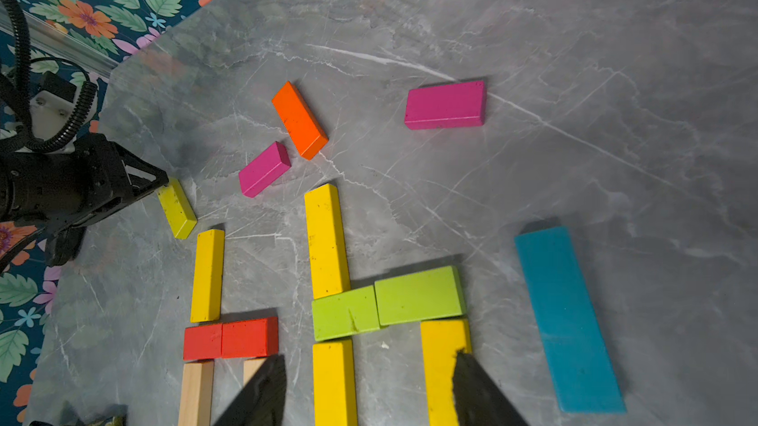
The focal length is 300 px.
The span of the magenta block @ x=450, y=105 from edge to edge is thirty-two millimetres.
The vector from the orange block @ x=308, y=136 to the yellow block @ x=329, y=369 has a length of one hundred ninety-three millimetres.
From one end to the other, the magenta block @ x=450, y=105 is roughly sixty millimetres.
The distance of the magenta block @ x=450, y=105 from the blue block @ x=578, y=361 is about one hundred seventy millimetres.
